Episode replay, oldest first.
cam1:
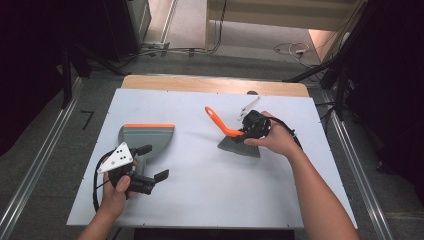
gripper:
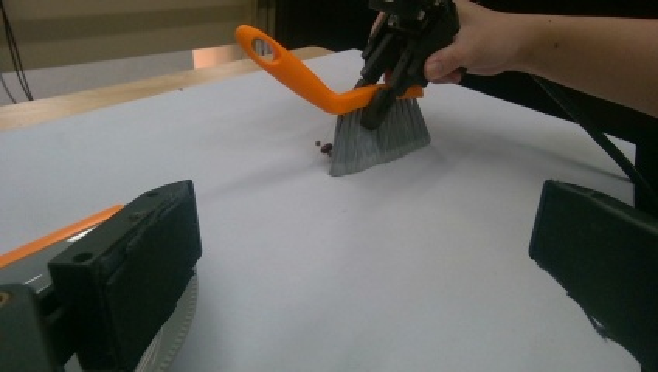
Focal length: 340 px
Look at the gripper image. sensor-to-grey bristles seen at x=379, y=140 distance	35 centimeters.
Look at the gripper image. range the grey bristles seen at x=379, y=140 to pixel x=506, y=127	23 centimeters.
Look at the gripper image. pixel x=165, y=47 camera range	151 centimeters.
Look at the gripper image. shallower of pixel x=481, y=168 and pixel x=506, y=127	Pixel x=481, y=168.
